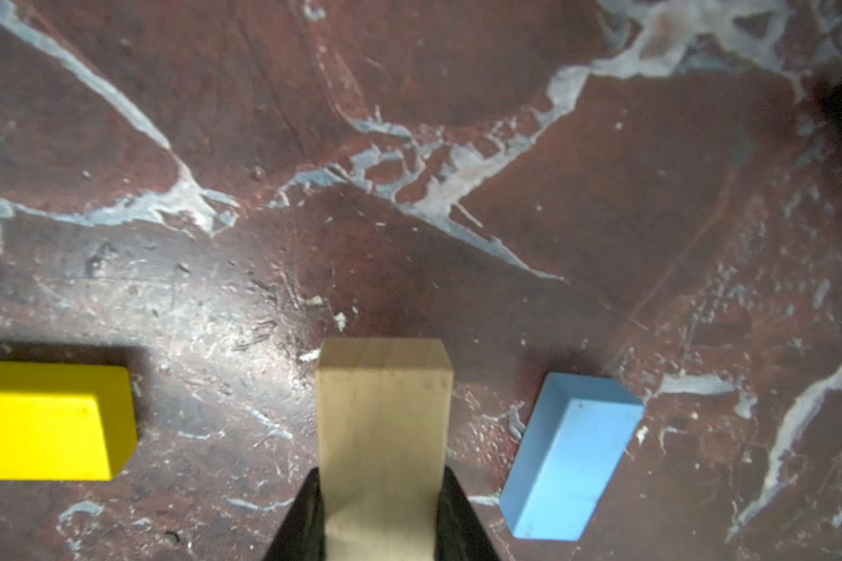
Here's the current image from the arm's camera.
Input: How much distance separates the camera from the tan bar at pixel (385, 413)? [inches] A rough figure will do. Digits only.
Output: 3
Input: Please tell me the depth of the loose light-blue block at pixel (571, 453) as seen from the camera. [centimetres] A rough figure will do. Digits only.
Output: 12
